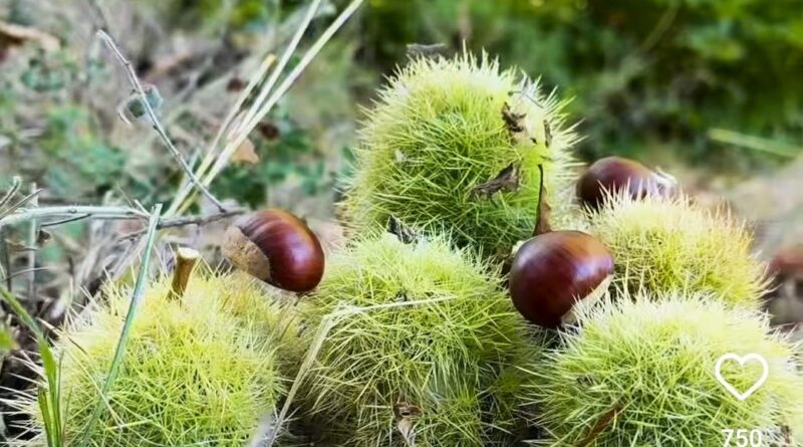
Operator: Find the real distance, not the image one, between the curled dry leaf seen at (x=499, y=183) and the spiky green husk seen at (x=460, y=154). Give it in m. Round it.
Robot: 0.02 m
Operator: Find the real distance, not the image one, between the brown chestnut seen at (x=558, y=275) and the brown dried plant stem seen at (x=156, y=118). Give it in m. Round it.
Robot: 0.14 m
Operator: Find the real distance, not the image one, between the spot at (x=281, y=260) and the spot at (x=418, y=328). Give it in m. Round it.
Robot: 0.05 m
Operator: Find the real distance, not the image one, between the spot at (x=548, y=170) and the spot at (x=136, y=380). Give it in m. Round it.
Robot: 0.14 m
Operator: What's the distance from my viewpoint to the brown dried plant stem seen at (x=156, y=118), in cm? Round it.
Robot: 43 cm
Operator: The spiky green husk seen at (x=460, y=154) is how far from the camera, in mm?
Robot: 413 mm
